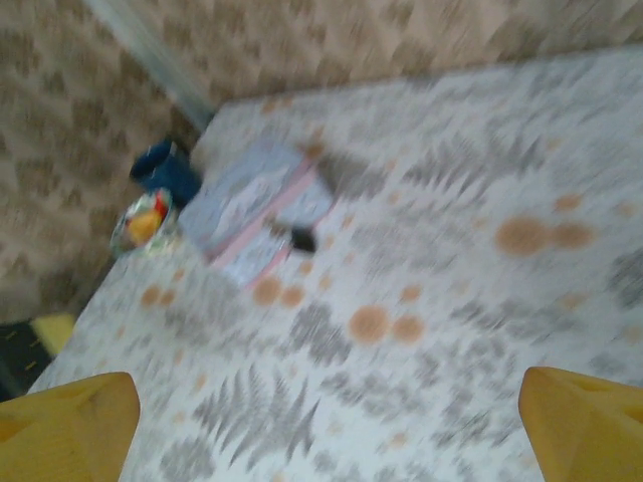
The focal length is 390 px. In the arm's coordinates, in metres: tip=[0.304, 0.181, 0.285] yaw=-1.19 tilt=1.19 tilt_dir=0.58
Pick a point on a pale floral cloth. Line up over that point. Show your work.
Pale floral cloth: pixel (478, 258)
Spot straight below the gripper: below the image
Gap right in the image ≈ 0.043 m
Gap up in the image ≈ 0.202 m
Image right, in the arm's axes = (cos(yaw), sin(yaw)) = (cos(-1.19), sin(-1.19)) = (0.372, -0.928)
Image up, in the arm's axes = (-sin(yaw), cos(yaw)) = (0.928, 0.372)
Move = gap right · image right + gap up · image up = 0.043 · (0.372, -0.928) + 0.202 · (0.928, 0.372) = (0.203, 0.035) m
Target = tip + move = (0.304, 0.181) + (0.203, 0.035) = (0.507, 0.216) m
Distance to move = √(0.203² + 0.035²) = 0.206 m
Already lined up (within 0.02 m)? 0.206 ≥ 0.02, so no
